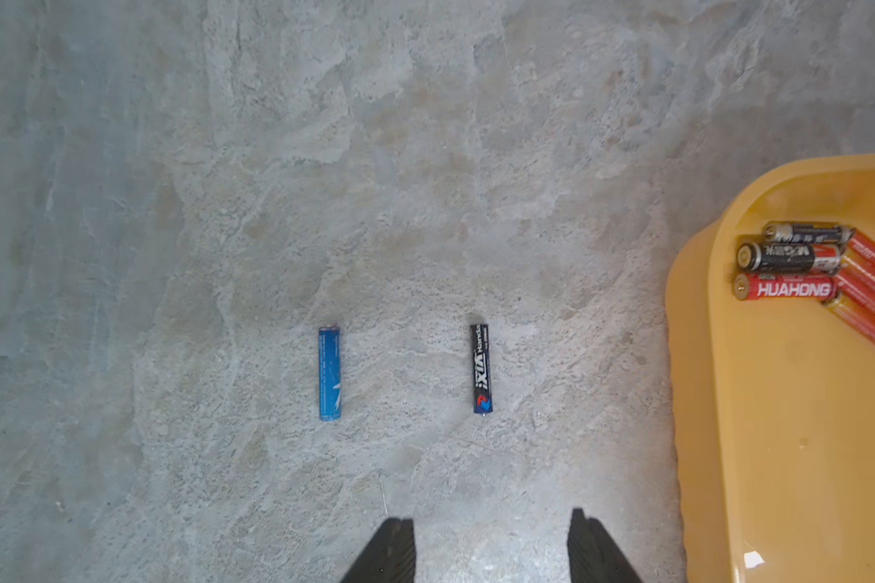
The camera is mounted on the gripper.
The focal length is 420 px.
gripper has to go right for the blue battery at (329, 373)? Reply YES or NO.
NO
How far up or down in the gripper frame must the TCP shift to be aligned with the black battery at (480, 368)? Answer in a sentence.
Go 0.040 meters down.
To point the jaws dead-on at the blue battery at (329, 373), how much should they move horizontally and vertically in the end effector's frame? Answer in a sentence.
Move the gripper 0.081 meters left and 0.039 meters down.
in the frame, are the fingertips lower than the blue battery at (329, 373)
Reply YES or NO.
YES.
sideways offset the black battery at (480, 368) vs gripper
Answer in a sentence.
I'd say 0.008 meters left.
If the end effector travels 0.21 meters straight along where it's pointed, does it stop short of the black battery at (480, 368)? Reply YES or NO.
NO
